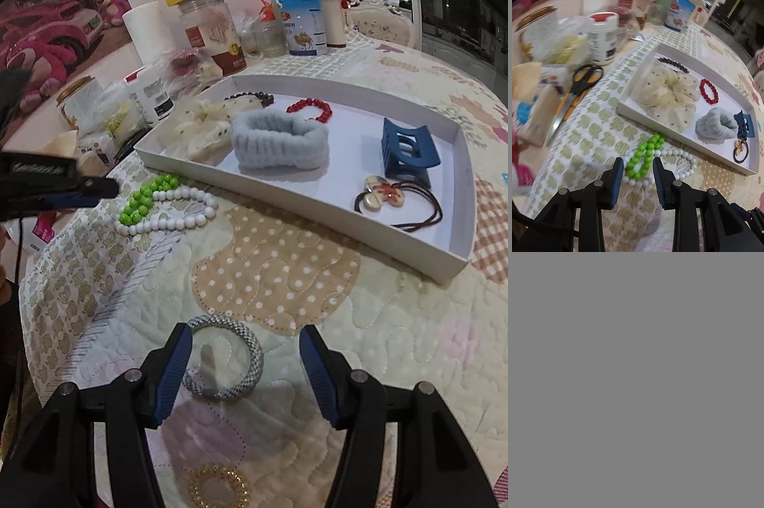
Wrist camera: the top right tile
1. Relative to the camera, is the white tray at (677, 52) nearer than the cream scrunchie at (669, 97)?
Nope.
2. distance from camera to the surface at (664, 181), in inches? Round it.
It's 3in away.
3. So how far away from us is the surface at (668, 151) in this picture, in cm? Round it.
It's roughly 17cm from the lens.
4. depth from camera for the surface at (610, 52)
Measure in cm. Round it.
Looks like 19cm.
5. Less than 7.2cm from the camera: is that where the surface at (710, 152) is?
Nope.
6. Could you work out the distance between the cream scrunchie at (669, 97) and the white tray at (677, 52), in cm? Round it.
Close to 16cm.
